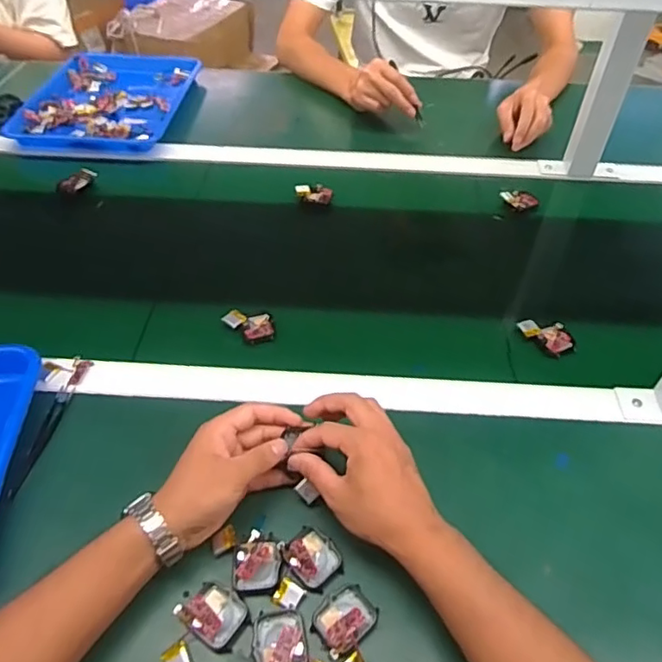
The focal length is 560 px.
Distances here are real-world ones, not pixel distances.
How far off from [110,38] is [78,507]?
87.06 inches

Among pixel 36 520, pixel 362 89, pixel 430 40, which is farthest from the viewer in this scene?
pixel 430 40

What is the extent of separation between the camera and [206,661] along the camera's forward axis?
41.9cm

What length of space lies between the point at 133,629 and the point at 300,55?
93.0 centimetres

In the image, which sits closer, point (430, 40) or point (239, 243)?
point (239, 243)

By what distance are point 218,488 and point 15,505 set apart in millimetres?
193

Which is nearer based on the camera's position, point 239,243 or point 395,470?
point 395,470

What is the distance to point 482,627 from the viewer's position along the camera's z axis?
374mm

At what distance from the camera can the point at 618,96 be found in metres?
0.728

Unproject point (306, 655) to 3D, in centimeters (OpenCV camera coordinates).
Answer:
(-1.7, 23.8, 41.6)

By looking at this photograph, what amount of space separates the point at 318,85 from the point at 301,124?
0.304 feet

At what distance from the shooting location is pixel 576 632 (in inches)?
16.99

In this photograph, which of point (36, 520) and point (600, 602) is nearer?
point (600, 602)

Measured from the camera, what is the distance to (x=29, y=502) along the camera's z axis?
497 millimetres

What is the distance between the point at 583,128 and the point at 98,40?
7.120 feet

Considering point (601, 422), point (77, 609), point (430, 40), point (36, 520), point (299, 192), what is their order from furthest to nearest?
point (430, 40) > point (299, 192) > point (601, 422) > point (36, 520) > point (77, 609)

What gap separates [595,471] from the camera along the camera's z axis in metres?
0.512

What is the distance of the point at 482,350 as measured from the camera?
592 millimetres

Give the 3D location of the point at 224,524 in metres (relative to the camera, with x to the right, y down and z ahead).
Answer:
(-0.088, 0.161, 0.474)

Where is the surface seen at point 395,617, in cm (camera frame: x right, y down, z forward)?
(5.0, 22.0, 43.3)

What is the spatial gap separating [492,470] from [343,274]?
433 mm

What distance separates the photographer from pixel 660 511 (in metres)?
0.498

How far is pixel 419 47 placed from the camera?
1111mm
